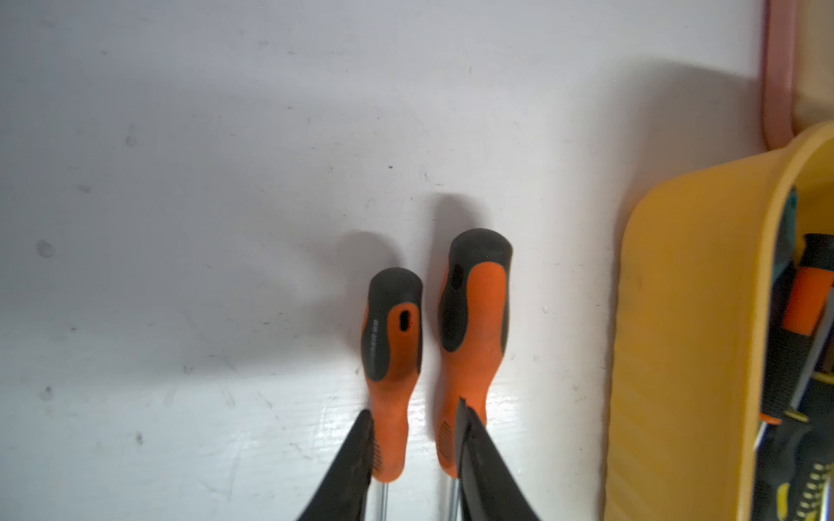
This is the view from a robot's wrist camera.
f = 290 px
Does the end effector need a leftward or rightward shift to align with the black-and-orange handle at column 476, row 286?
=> Right
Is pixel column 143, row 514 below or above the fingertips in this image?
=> Below
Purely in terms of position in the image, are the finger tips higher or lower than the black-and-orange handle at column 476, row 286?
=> Lower
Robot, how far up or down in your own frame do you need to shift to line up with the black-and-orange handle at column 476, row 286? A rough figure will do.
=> Up 1 inch
